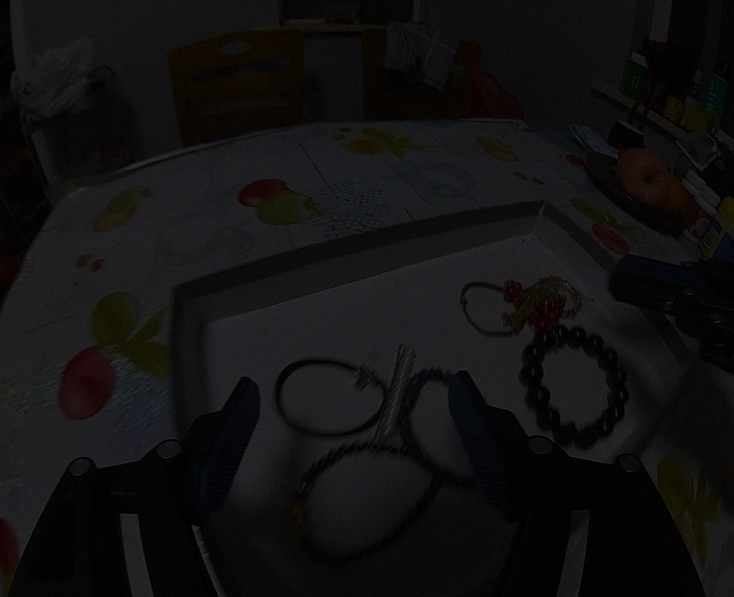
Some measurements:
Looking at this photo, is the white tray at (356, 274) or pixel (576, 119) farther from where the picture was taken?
pixel (576, 119)
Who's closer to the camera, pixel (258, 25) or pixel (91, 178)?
pixel (91, 178)
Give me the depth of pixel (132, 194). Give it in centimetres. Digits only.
30.0
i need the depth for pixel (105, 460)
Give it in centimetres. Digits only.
12.5
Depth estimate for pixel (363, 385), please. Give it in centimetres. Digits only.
17.2
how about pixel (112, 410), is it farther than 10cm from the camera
Yes.
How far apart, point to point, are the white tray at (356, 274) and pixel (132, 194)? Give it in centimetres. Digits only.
28.9
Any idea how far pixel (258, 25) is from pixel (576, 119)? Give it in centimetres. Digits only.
110.0
